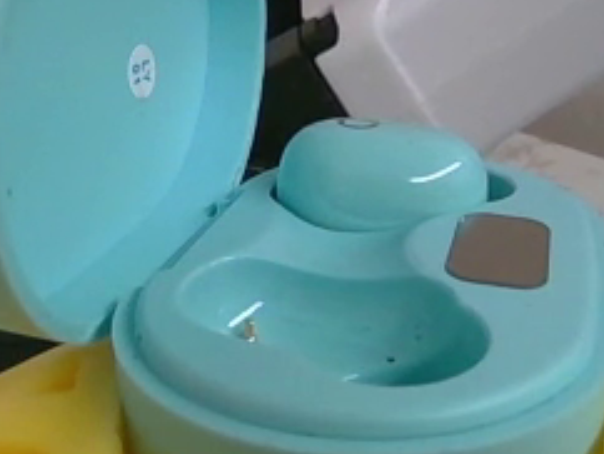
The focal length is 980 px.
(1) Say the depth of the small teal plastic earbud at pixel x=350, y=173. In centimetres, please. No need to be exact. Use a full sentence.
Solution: The distance between the lens and the small teal plastic earbud at pixel x=350, y=173 is 10 centimetres.
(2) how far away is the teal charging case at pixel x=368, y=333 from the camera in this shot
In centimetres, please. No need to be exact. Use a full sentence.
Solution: Seen from the camera, the teal charging case at pixel x=368, y=333 lies at a depth of 8 centimetres.
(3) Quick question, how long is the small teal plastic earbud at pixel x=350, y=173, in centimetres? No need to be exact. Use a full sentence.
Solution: The maximum extent of the small teal plastic earbud at pixel x=350, y=173 is roughly 2 centimetres.
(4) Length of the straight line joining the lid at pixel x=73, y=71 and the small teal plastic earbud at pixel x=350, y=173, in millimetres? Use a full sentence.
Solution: The Euclidean distance from the lid at pixel x=73, y=71 to the small teal plastic earbud at pixel x=350, y=173 measures 28 millimetres.
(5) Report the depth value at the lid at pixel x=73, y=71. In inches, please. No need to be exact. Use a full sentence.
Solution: The depth of the lid at pixel x=73, y=71 is 4 inches.
